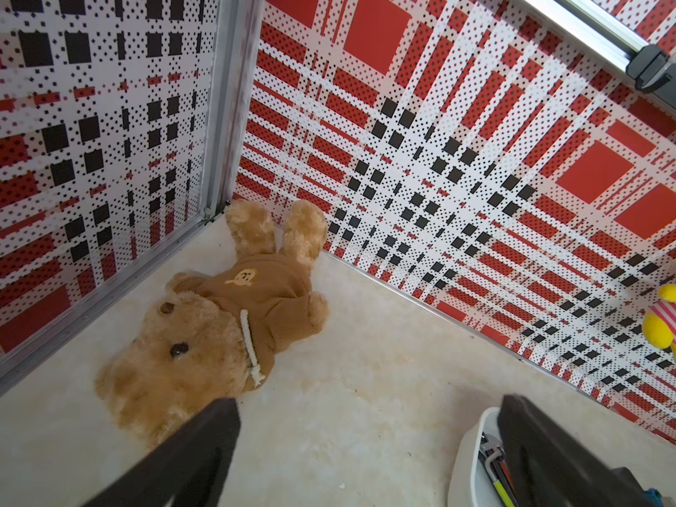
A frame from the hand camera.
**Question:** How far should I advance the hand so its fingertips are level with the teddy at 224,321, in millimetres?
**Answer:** 157

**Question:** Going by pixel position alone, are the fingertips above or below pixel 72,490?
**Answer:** above

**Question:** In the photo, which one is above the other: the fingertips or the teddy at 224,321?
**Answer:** the teddy at 224,321

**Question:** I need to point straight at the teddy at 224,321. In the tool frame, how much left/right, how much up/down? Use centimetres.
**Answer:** left 13.9 / down 9.7

